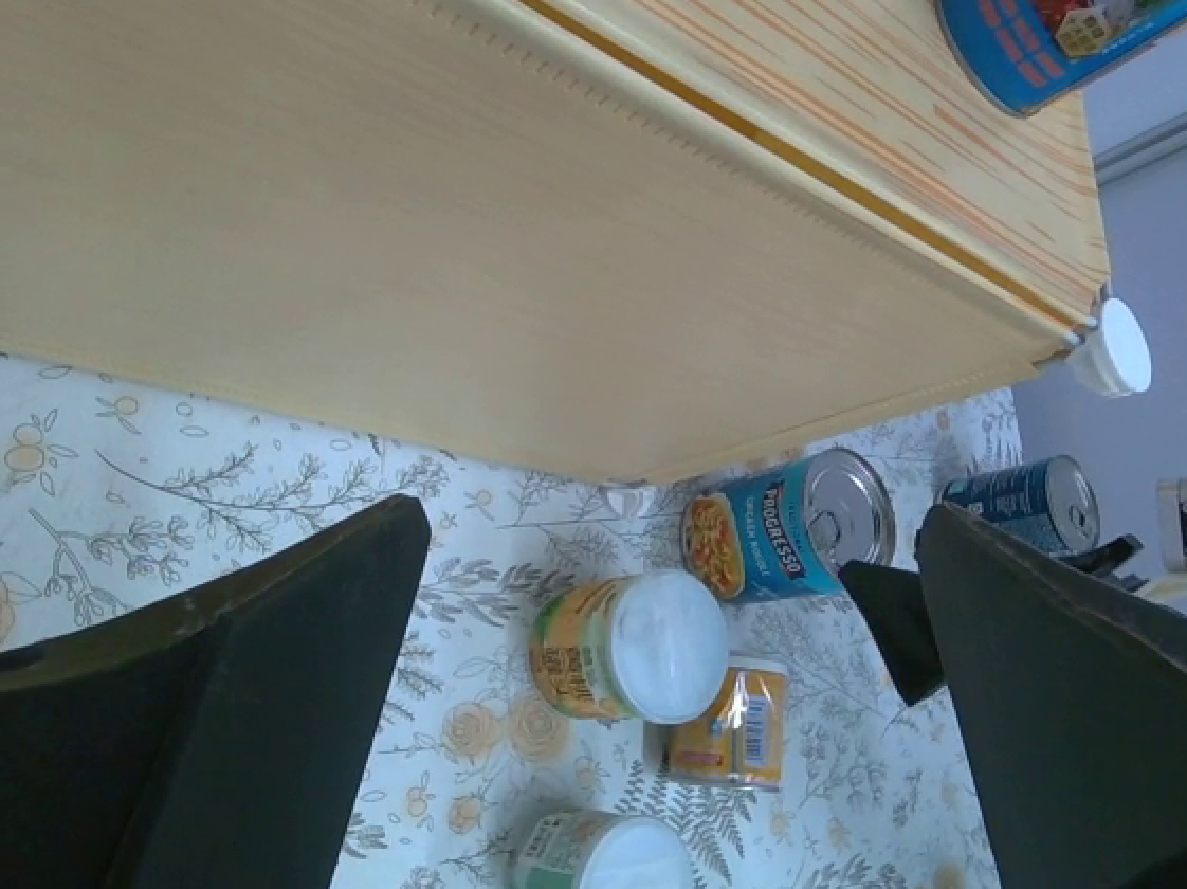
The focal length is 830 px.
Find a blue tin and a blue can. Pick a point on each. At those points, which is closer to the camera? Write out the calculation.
Blue tin: pixel (1042, 502), depth ~ 67.4 cm
Blue can: pixel (773, 534), depth ~ 48.4 cm
Comparison: 48.4 < 67.4
Closer to the camera: blue can
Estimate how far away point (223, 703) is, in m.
0.09
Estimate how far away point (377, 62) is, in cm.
17.4
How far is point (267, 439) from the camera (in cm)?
39.7
